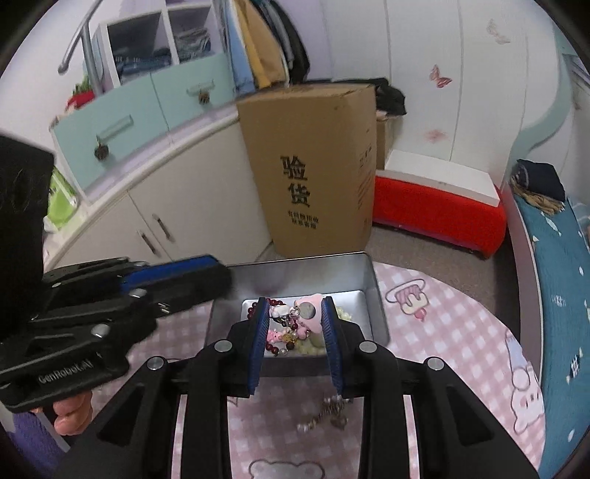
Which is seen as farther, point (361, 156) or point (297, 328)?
point (361, 156)

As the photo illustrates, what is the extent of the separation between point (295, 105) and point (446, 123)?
919 mm

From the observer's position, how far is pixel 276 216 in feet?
3.492

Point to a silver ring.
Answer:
(308,313)

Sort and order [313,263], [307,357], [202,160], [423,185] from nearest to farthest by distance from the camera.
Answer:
[307,357] < [313,263] < [202,160] < [423,185]

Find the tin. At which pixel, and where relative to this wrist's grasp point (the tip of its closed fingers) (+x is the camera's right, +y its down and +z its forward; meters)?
[332, 273], offset (0.035, -0.010, 0.097)

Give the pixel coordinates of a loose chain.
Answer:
(328, 413)

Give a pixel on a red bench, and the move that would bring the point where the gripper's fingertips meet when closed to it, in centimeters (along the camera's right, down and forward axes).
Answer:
(439,214), offset (71.7, -20.0, 84.5)

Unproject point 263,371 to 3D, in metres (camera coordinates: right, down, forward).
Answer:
(-0.028, 0.110, 0.179)

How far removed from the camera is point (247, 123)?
0.757 m

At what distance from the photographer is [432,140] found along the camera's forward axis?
103.5 cm

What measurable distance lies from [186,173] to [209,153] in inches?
4.71

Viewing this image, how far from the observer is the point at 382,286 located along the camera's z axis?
0.251m

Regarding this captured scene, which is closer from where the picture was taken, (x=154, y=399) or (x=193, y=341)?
(x=154, y=399)

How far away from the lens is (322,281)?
0.779 feet

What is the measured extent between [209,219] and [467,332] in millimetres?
855

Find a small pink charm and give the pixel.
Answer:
(274, 336)

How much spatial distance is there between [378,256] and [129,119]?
49.93 inches

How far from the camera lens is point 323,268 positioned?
21.9 centimetres

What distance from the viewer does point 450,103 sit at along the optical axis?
82.6 cm

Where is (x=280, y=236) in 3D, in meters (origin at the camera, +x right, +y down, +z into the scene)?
(-0.078, -0.051, 1.162)

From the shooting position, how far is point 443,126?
94.5 centimetres

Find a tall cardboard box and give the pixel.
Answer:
(313, 170)
